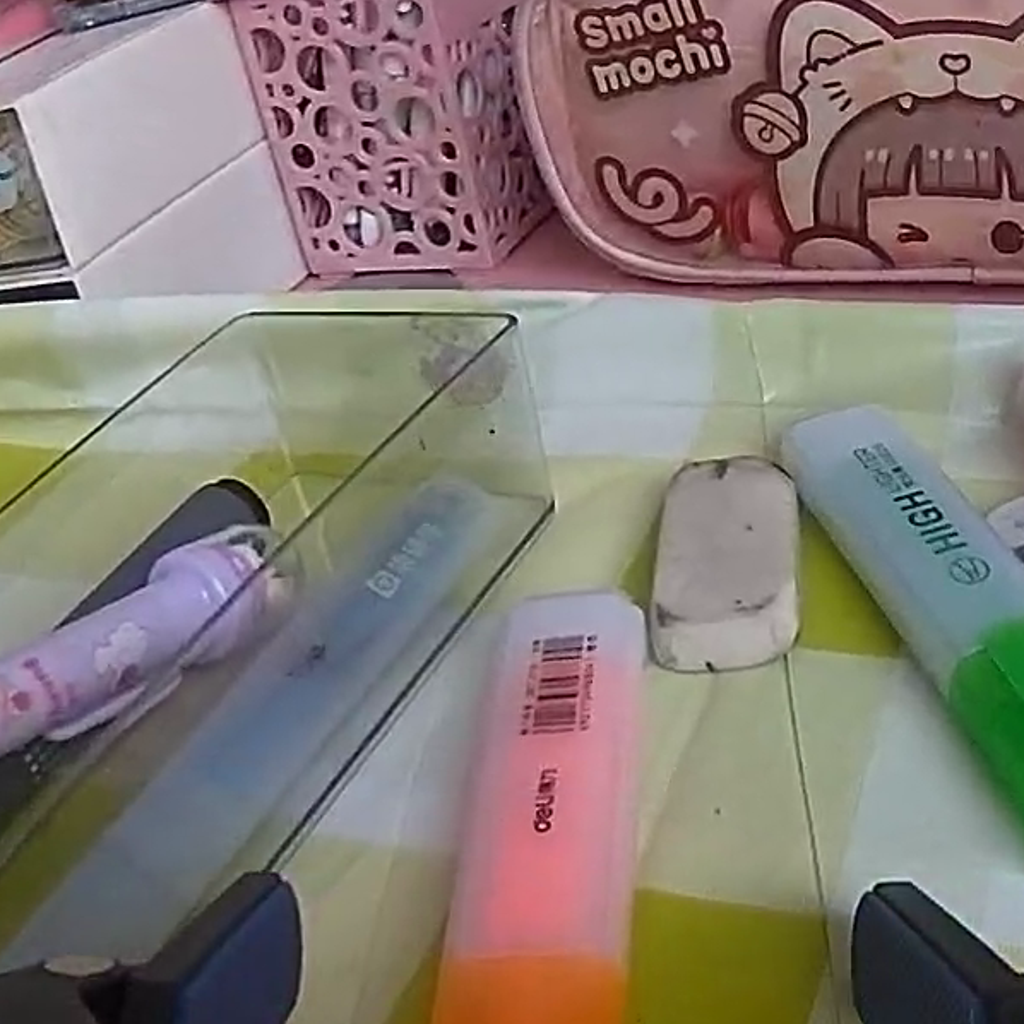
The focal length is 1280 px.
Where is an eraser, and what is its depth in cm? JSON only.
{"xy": [725, 571], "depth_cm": 22.1}
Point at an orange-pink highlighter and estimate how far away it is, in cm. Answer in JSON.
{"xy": [533, 874], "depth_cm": 16.9}
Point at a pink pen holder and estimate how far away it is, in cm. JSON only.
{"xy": [389, 119], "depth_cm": 35.5}
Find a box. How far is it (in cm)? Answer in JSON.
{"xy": [220, 442], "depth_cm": 32.1}
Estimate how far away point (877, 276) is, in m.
0.308
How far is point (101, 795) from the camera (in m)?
0.217
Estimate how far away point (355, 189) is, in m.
0.377
